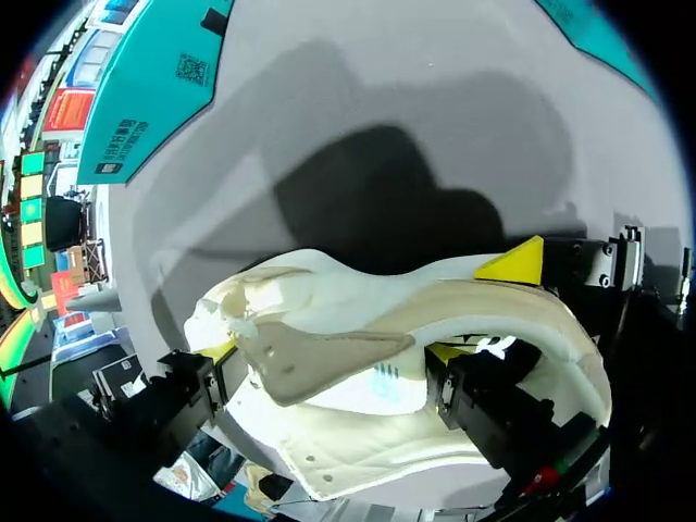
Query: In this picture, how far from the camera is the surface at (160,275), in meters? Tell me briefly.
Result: The range from the camera to the surface at (160,275) is 0.284m.
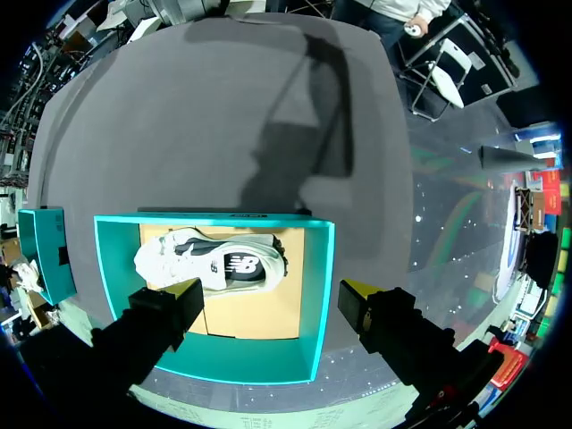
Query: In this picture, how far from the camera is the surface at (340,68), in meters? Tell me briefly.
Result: The range from the camera to the surface at (340,68) is 0.354m.
